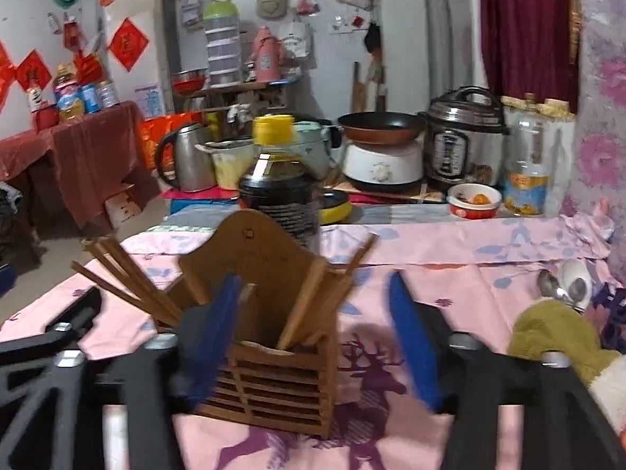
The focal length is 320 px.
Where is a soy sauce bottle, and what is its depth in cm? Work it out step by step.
Location: (276, 185)
Endpoints: (238, 184), (318, 184)
Size in pixels = 318 - 238 = 80 px
Real size: about 6.8 cm
Depth = focal length * real size / size in pixels = 320 * 6.8 / 80 = 27.2 cm
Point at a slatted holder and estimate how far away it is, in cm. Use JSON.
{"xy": [276, 380], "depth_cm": 22.2}
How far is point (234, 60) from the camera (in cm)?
201.0
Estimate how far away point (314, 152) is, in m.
0.904
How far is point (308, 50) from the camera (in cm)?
221.4
